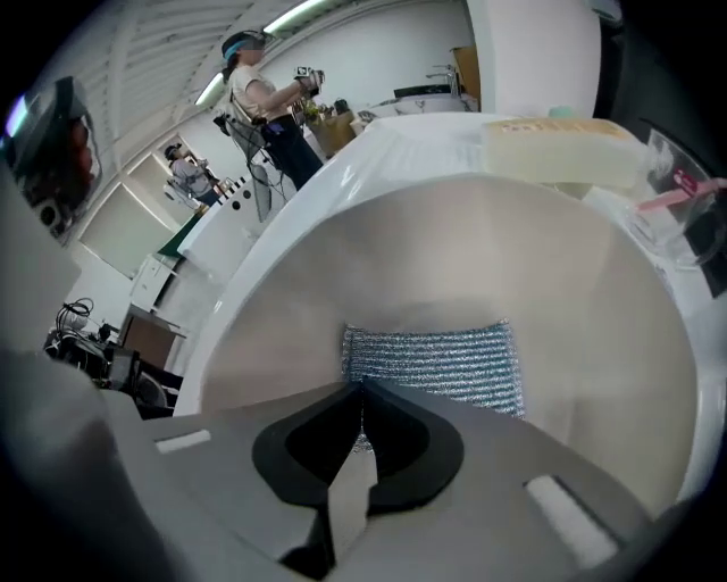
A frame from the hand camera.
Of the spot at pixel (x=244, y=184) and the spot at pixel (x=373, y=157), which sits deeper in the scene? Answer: The spot at pixel (x=244, y=184), it's more distant.
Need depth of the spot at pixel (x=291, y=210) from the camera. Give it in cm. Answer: Estimated at 16.6cm.
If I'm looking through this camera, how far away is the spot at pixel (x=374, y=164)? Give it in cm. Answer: 21.2cm from the camera.
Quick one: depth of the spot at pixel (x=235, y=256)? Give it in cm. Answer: I'd say 168.2cm.
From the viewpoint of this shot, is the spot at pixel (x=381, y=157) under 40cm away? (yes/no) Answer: Yes.
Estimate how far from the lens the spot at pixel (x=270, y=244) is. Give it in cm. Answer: It's 14.1cm away.
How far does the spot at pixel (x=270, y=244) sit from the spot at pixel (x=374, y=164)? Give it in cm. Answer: About 18.8cm apart.
